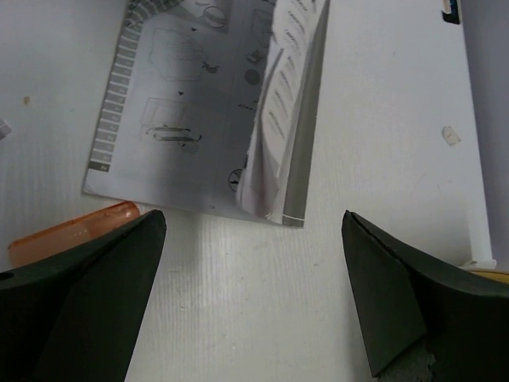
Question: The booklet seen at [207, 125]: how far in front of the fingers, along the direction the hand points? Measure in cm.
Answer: About 14.0cm, forward only.

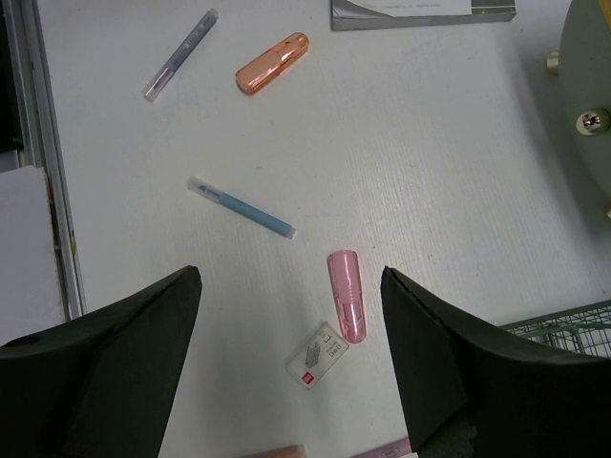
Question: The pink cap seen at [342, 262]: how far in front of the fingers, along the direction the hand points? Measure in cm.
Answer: About 11.8cm, forward only.

